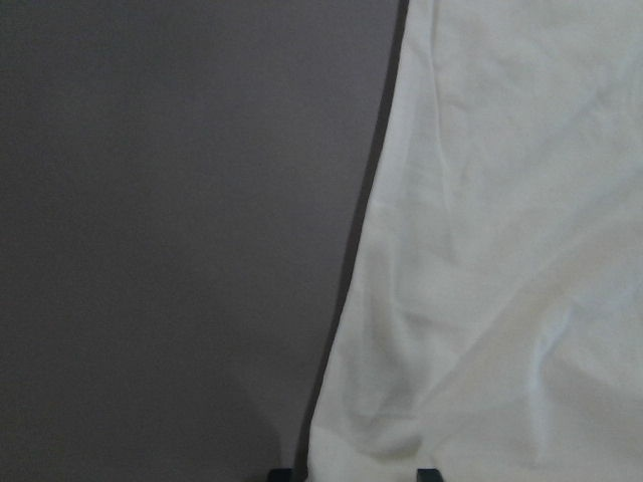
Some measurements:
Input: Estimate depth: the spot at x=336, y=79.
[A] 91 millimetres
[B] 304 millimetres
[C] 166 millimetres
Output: C
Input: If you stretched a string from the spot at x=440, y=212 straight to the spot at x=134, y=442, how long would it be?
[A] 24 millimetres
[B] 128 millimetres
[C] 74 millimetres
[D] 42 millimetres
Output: B
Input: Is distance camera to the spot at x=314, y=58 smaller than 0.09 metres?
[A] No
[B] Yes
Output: A
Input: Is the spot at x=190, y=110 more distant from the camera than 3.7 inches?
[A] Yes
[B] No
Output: A
